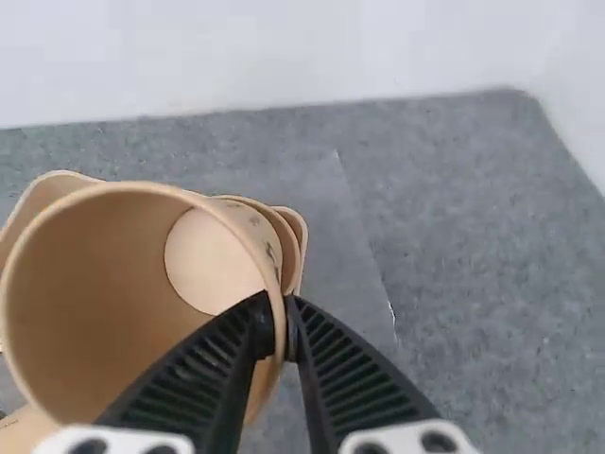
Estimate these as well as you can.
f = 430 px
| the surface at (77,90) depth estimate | 0.430 m. |
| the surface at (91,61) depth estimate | 0.409 m. |
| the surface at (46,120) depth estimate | 0.448 m. |
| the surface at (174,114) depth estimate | 0.483 m. |
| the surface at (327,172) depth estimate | 0.471 m. |
